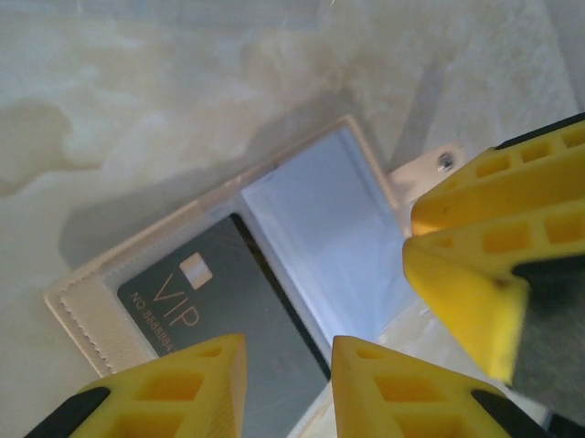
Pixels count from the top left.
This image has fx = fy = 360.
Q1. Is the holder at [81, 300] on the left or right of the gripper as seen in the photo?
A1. left

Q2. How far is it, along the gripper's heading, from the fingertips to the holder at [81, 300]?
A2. 0.9 in

